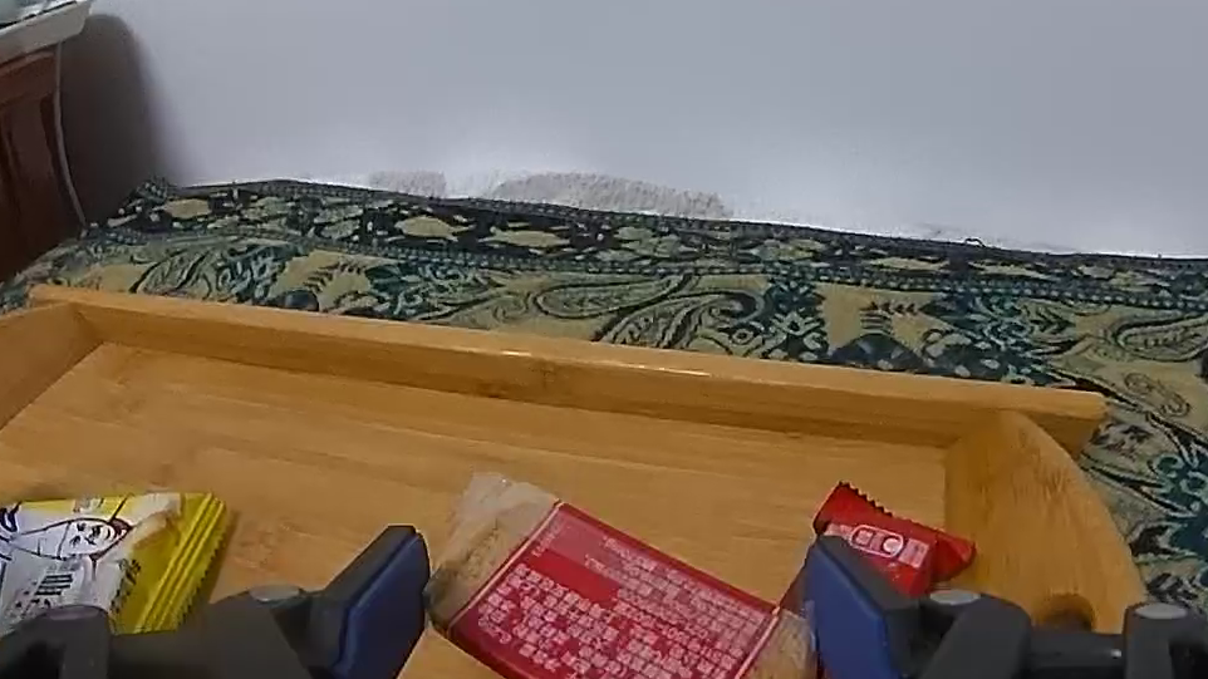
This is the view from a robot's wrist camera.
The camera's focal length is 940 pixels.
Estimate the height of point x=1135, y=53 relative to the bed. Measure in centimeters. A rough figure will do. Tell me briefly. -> Measured up from the bed, point x=1135, y=53 is at 9cm.
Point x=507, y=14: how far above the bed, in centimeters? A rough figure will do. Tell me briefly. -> Point x=507, y=14 is 9cm above the bed.
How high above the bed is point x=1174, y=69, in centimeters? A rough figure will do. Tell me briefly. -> Measured up from the bed, point x=1174, y=69 is at 8cm.
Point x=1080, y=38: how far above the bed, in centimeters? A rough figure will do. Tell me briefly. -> Point x=1080, y=38 is 9cm above the bed.
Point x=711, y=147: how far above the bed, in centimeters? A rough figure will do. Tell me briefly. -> Measured up from the bed, point x=711, y=147 is at 2cm.
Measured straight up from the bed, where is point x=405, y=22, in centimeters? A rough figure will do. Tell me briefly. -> Relative to the bed, the height of point x=405, y=22 is 9cm.
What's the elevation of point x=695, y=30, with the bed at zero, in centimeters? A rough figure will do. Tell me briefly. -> Relative to the bed, the height of point x=695, y=30 is 8cm.
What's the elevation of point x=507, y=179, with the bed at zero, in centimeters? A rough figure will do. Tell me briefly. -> Relative to the bed, the height of point x=507, y=179 is 0cm.
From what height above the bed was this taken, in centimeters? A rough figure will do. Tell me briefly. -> The lens's height over the bed is 14cm.
